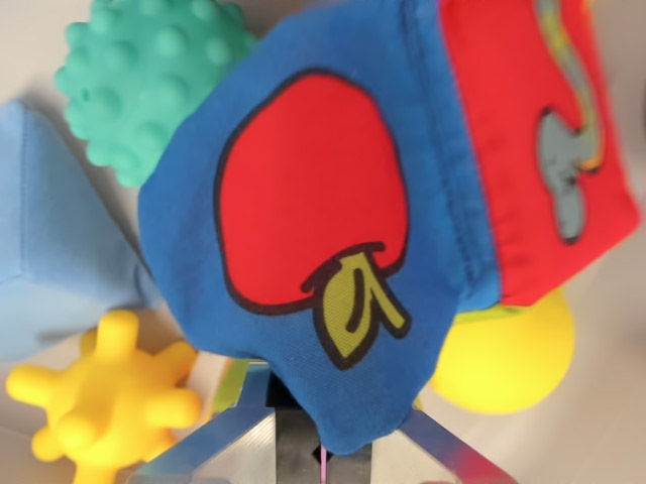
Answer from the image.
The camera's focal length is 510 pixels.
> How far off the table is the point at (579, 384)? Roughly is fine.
0 mm
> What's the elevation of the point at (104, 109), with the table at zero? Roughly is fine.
64 mm
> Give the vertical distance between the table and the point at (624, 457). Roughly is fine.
28 mm
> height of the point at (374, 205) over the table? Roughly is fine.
116 mm
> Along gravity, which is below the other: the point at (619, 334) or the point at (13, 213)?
the point at (619, 334)
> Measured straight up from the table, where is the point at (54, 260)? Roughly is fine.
47 mm
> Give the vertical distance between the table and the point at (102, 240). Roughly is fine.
24 mm
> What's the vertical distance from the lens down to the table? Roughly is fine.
214 mm
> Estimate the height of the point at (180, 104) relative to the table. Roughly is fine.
62 mm
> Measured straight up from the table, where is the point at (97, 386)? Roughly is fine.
45 mm
